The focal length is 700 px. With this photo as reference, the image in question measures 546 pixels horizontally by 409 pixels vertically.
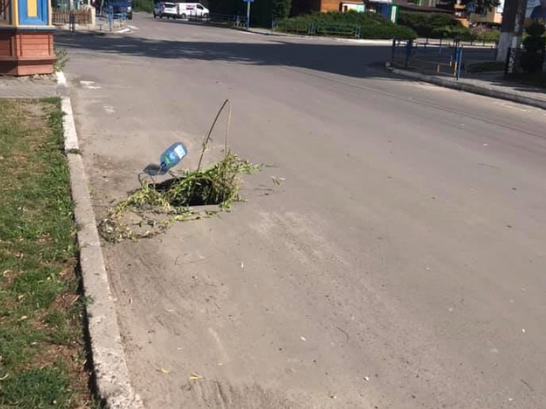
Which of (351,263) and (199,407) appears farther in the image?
(351,263)

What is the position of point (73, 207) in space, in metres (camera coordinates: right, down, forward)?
(-1.79, 0.02, 6.29)

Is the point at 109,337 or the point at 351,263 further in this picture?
the point at 351,263

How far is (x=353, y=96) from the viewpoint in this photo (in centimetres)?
1637

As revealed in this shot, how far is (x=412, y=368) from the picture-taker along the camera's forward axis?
160 inches

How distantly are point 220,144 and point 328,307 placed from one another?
5.64 m

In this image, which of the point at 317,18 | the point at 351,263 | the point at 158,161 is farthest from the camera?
the point at 317,18

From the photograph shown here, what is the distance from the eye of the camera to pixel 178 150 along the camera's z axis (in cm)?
767

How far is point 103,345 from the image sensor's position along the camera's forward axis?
3.92 m

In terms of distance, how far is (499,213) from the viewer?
7.13m

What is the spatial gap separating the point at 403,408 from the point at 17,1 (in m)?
14.7

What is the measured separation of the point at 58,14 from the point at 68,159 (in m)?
39.2

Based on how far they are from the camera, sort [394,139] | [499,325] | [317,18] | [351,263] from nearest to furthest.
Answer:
[499,325], [351,263], [394,139], [317,18]

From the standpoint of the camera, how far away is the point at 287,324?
454 centimetres

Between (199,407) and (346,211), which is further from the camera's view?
(346,211)

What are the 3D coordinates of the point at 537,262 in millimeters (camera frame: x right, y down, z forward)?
(2181, 475, 5820)

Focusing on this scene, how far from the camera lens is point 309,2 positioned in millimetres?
61345

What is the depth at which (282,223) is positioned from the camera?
6.59 m

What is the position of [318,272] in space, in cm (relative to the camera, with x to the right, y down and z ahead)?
(35, 52, 543)

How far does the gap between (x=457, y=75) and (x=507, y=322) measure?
17624mm

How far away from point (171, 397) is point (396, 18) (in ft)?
214

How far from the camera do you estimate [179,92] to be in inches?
603

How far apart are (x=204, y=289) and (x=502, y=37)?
2570 centimetres
